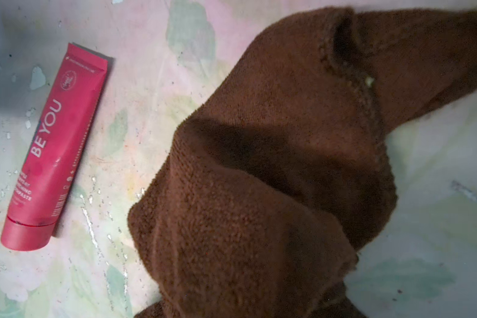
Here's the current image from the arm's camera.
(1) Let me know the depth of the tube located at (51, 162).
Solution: 154 millimetres
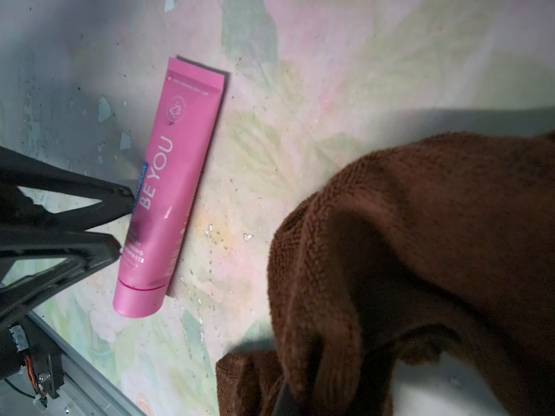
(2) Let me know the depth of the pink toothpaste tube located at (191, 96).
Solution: 125 millimetres
